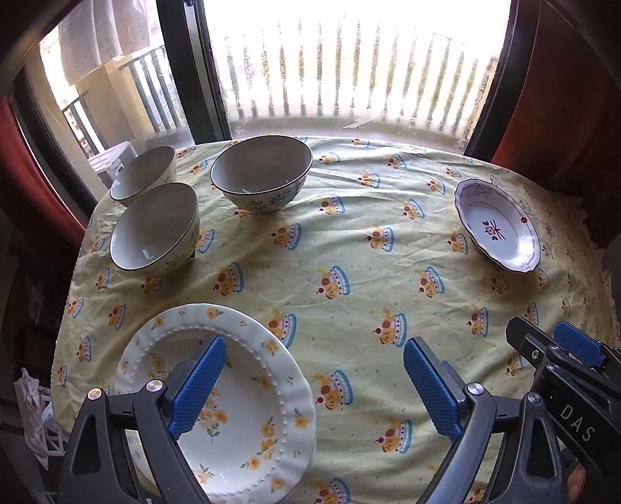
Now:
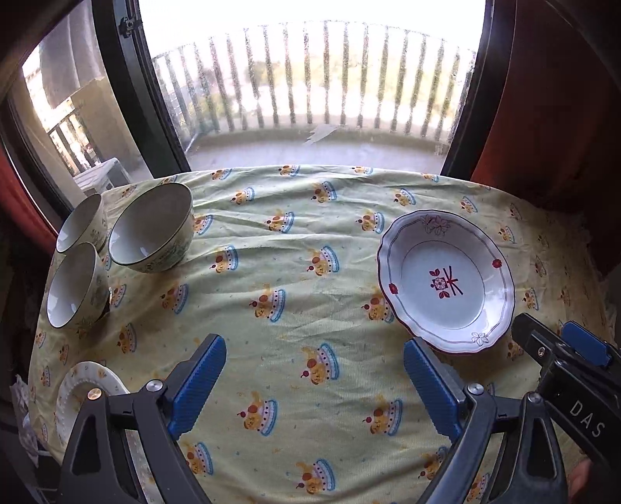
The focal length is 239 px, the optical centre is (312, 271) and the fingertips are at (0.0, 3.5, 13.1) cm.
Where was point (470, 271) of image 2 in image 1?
[506, 225]
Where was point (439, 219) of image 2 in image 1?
[483, 187]
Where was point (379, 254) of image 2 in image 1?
[456, 204]
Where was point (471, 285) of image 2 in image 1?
[509, 234]
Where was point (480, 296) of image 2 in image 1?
[515, 241]
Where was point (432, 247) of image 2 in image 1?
[480, 206]
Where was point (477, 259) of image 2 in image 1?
[510, 217]
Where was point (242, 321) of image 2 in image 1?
[361, 252]
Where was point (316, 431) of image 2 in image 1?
[437, 336]
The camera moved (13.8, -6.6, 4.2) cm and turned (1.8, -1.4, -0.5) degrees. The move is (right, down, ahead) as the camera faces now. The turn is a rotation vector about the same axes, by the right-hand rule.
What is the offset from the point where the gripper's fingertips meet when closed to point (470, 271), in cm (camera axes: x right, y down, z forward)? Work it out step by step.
Same point in image 1: (506, 225)
Lens distortion: too large to triangulate
Depth ≈ 24.8 cm
Right of the camera ≈ 19.5 cm
Down from the camera ≈ 0.0 cm
Offset = (right, down, depth) − fingertips = (19.5, 0.0, 24.8) − (0.0, 3.5, 13.1) = (19.5, -3.5, 11.7) cm
Between the fingers? no
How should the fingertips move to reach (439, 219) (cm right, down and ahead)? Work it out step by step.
Same point in image 1: (483, 187)
Lens distortion: too large to triangulate
Depth ≈ 26.1 cm
Right of the camera ≈ 15.7 cm
Down from the camera ≈ -6.4 cm
Offset = (right, down, depth) − fingertips = (15.7, -6.4, 26.1) − (0.0, 3.5, 13.1) = (15.7, -9.9, 13.0) cm
Between the fingers? no
